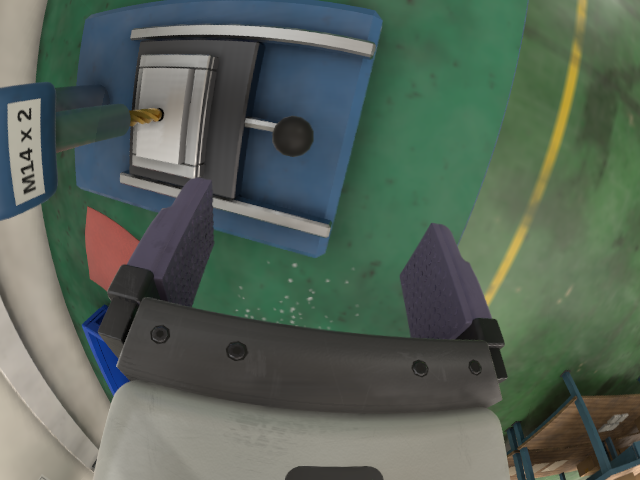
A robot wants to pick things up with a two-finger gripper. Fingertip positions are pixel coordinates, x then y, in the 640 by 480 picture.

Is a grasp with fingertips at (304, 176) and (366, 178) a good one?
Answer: No

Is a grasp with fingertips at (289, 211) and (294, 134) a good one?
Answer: No

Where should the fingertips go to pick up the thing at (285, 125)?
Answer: [[269, 133], [331, 135]]

